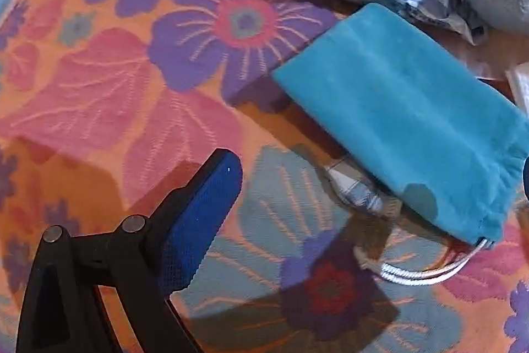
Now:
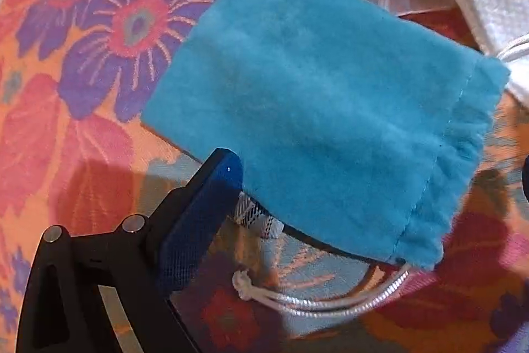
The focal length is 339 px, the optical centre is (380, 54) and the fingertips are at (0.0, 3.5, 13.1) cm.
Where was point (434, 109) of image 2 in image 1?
[497, 145]
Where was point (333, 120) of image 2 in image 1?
[445, 139]
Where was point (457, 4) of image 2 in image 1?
[507, 78]
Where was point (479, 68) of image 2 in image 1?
[527, 124]
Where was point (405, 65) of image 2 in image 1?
[485, 113]
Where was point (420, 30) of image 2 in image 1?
[495, 92]
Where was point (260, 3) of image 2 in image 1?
[387, 42]
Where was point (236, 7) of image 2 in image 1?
[366, 40]
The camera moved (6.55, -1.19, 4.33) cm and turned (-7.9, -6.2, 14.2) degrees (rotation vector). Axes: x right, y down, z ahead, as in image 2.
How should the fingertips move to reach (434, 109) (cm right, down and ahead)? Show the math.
Match in image 1: (497, 145)
Lens distortion: too large to triangulate
Depth by eye ~ 11.1 cm
Right of the camera = (x - centre x) * depth / focal length = (434 - 380) * 11.1 / 339 = 1.8 cm
Down from the camera = (y - centre y) * depth / focal length = (109 - 54) * 11.1 / 339 = 1.8 cm
From the fingertips = (right, down, depth) - fingertips = (1.8, 1.8, 11.1) - (0.0, 3.5, 13.1) = (1.8, -1.7, -2.0) cm
Between the fingers? no
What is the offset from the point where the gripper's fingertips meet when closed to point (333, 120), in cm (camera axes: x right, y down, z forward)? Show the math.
Match in image 1: (445, 139)
Lens distortion: small
With the camera's turn undone = (445, 139) rotated by (7.9, 6.2, -14.2) degrees = (495, 70)
Shift in x = 495 - 333 = 162 px
Pixels from centre = 495 - 380 = 115 px
Depth = (focal length * move right - pixels from centre * move ahead) / shift = (339 * 6.55 - 115 * 4.33) / 162 = (2220.45 - 497.95) / 162 = 1722.5 / 162 = 10.6 cm
Right of the camera = (x - centre x) * depth / focal length = (333 - 380) * 10.6 / 339 = -1.5 cm
Down from the camera = (y - centre y) * depth / focal length = (120 - 54) * 10.6 / 339 = 2.1 cm
From the fingertips = (right, down, depth) - fingertips = (-1.5, 2.1, 10.6) - (0.0, 3.5, 13.1) = (-1.5, -1.4, -2.5) cm
Between the fingers? no
